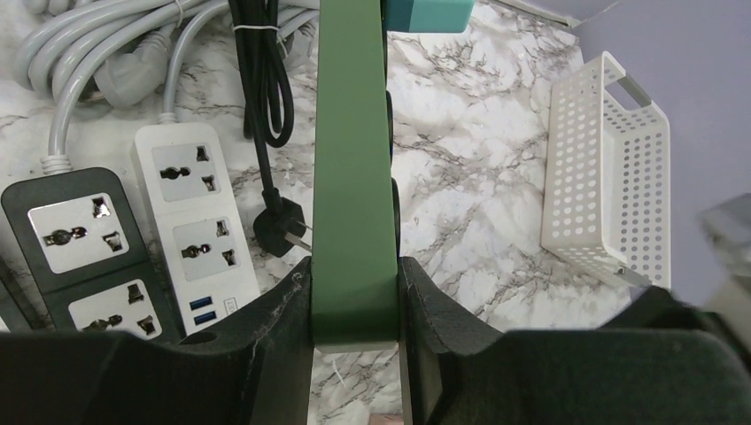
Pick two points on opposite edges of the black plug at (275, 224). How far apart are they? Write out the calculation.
Real size ~ 4.1 cm
Endpoints: (260, 246), (292, 201)
Size in the image = sqrt((292 - 260)**2 + (246 - 201)**2) = 55 px
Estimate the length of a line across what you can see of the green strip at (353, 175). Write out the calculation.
Real size ~ 2.5 cm
Endpoints: (314, 175), (390, 175)
Size in the image = 390 - 314 = 76 px
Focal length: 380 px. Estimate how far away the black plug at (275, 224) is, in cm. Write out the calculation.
Depth = focal length * real size / size in the image = 380 * 4.1 / 55 = 28.3 cm
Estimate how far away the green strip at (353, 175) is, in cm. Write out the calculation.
Depth = focal length * real size / size in the image = 380 * 2.5 / 76 = 12.5 cm
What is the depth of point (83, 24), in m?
0.205
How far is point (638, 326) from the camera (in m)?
0.198
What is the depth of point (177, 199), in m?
0.231
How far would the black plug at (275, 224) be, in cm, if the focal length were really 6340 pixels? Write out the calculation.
Depth = focal length * real size / size in the image = 6340 * 4.1 / 55 = 472.6 cm
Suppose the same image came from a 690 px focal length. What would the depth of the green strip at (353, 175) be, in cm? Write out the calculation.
Depth = focal length * real size / size in the image = 690 * 2.5 / 76 = 22.7 cm
